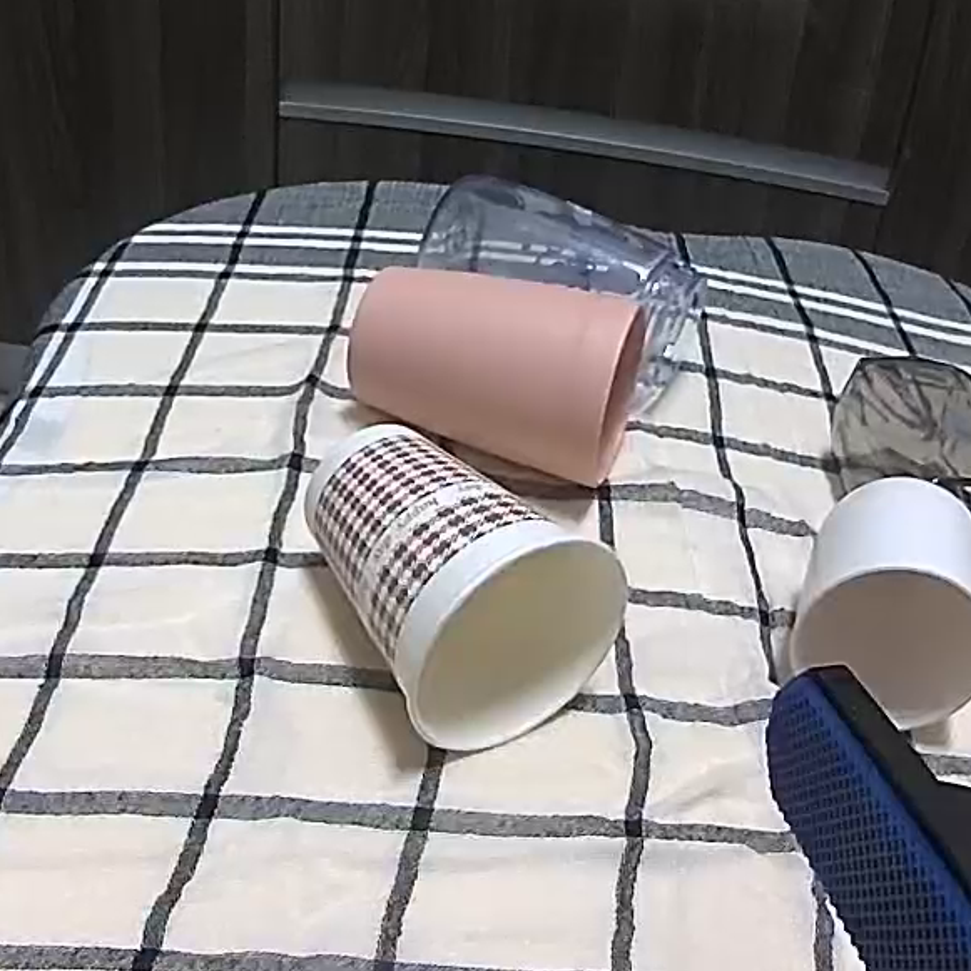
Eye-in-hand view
To widen the gap between the white cup at 889,604 and the patterned paper cup at 490,610, which way in the picture should the white cup at 889,604 be slid, left or right?
(a) right
(b) left
a
Trimming a strip off just one side edge, which side, left or right, would you crop to cut out the pink cup at 518,370 but keep the white cup at 889,604?
(a) left
(b) right
a
If pixel rows were numbered from the bottom of the photo upward, which of the patterned paper cup at 490,610 or the pink cup at 518,370 would sit on a lower-numbered row?
(a) the pink cup
(b) the patterned paper cup
b
